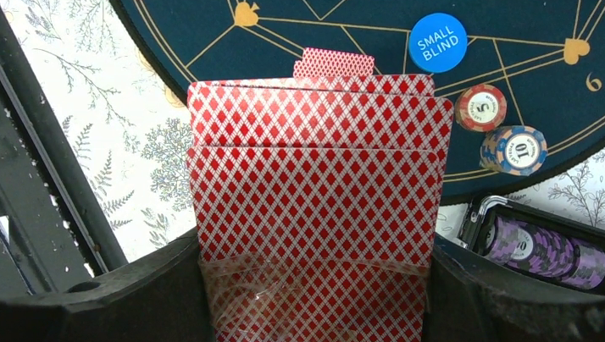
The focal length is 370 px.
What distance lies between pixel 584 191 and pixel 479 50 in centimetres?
16.4

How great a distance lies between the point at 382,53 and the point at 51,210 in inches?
13.39

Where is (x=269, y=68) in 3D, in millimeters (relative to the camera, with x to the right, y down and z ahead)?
(-29, -91, 325)

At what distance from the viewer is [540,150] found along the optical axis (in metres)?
0.289

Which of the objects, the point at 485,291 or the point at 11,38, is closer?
the point at 485,291

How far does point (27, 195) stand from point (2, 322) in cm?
38.0

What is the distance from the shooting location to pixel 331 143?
92mm

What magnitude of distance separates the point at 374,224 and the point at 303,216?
19 millimetres

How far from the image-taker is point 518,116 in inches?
12.57

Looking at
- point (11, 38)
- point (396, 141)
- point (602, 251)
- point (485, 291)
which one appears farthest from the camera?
point (11, 38)

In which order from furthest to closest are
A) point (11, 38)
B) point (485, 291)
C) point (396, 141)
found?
point (11, 38) > point (396, 141) > point (485, 291)

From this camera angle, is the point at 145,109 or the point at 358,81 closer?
the point at 358,81

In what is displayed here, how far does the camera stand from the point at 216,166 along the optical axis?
9.5cm

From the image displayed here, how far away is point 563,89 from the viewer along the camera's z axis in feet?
1.034

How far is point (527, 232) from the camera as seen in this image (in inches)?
11.79

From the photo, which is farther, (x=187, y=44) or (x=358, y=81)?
(x=187, y=44)

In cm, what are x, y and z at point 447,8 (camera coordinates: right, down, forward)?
(12.6, -14.2, 31.4)

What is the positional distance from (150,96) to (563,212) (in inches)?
15.54

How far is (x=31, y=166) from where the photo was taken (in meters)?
0.348

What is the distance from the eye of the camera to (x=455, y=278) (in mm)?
79

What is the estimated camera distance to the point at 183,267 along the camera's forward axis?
92 mm

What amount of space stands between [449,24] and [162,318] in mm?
321

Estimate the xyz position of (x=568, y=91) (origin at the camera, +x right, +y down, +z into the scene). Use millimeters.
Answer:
(237, -71, 315)
